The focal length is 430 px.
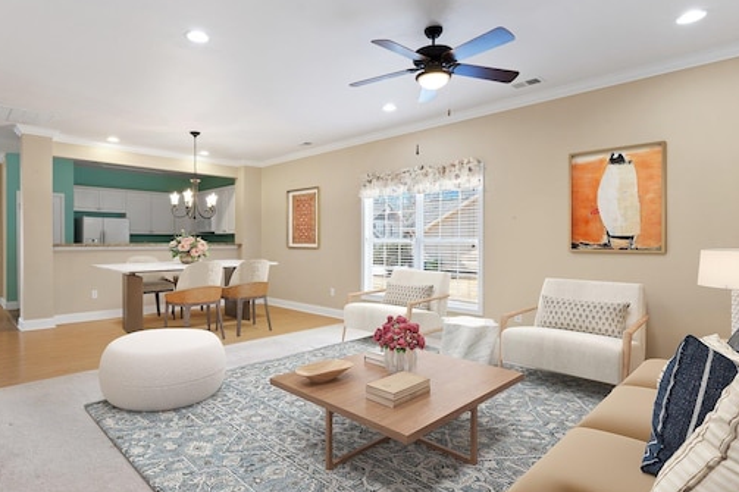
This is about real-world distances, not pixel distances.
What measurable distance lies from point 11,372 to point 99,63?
273 cm

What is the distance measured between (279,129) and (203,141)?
1.34m

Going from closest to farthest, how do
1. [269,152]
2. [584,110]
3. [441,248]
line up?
1. [584,110]
2. [441,248]
3. [269,152]

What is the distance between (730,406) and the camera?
1.09 m

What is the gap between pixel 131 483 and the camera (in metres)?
1.97

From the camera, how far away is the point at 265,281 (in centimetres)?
541

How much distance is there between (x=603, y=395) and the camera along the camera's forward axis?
338 cm

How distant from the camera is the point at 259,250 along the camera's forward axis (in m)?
7.71

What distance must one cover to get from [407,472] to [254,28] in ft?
9.42

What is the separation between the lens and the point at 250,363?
154 inches

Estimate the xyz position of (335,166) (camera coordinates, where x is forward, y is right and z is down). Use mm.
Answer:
(6416, -527, -1180)

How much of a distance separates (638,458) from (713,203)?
288cm

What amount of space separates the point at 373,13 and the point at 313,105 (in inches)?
75.1

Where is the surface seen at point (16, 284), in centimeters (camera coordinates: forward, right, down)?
(642, -562, 61)

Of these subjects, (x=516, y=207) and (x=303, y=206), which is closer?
(x=516, y=207)

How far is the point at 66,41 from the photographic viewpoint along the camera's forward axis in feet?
9.65

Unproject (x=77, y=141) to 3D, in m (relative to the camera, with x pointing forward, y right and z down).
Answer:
(5.63, -4.04, -1.44)

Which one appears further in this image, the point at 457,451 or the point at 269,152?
the point at 269,152

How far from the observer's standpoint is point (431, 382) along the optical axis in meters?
2.51

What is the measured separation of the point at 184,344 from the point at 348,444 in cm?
134

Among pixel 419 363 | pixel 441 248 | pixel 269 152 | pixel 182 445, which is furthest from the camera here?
pixel 269 152

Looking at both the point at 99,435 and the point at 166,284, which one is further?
the point at 166,284

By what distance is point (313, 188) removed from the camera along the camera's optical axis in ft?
22.0
